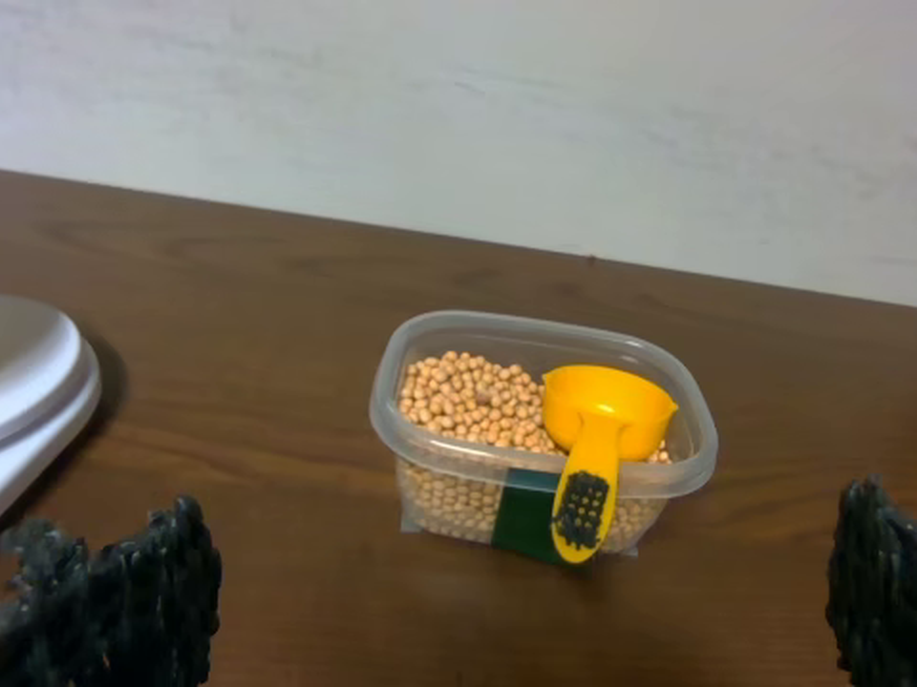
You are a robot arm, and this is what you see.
[request] Please say if the yellow scoop at (606, 411) is on the left or right of the tool.
[reply] Right
[request] What is the projected distance from the fingertips to the yellow scoop at (606, 411) along the approach direction? No need to be exact.
[reply] 0.19 meters
